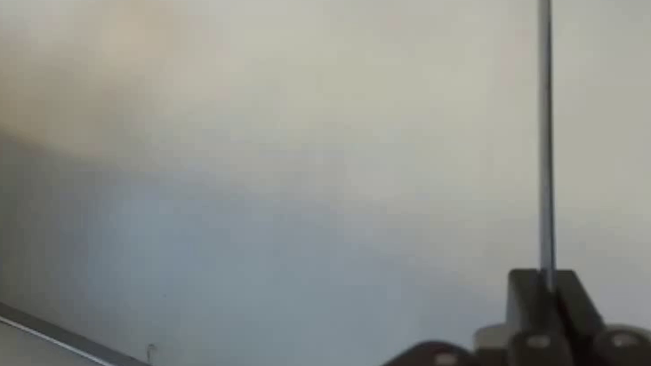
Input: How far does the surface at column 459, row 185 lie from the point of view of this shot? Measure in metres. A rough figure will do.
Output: about 0.50 m
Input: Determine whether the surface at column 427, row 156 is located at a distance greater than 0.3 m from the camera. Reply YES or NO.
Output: YES
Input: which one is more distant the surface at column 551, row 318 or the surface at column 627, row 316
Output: the surface at column 627, row 316
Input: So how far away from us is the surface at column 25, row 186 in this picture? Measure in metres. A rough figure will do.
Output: about 0.67 m
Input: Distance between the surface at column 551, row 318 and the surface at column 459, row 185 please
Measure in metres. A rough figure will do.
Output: about 0.38 m
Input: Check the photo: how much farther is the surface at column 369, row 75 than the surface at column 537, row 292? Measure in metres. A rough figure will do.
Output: about 0.40 m
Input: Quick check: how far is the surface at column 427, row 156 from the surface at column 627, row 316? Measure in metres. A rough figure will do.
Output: about 0.19 m
